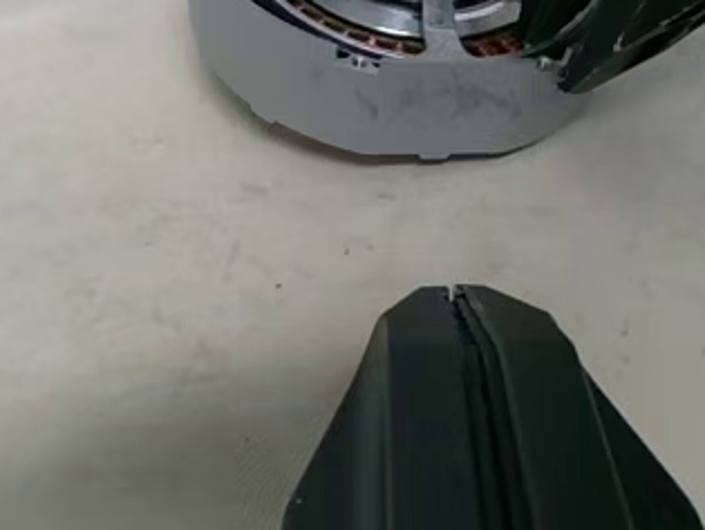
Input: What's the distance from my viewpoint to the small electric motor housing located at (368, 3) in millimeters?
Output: From the lens, the small electric motor housing located at (368, 3) is about 168 mm away.
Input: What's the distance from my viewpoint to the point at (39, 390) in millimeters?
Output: From the lens, the point at (39, 390) is about 136 mm away.
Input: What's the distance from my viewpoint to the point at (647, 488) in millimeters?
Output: From the lens, the point at (647, 488) is about 65 mm away.
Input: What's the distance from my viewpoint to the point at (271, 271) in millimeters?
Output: From the lens, the point at (271, 271) is about 153 mm away.
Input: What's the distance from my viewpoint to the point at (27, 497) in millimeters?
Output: From the lens, the point at (27, 497) is about 123 mm away.
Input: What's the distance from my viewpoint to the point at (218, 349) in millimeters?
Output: From the lens, the point at (218, 349) is about 141 mm away.
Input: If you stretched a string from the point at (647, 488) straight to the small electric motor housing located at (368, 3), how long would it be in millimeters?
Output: The point at (647, 488) and the small electric motor housing located at (368, 3) are 124 mm apart.
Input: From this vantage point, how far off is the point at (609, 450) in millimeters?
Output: Measured from the camera, the point at (609, 450) is 67 mm away.
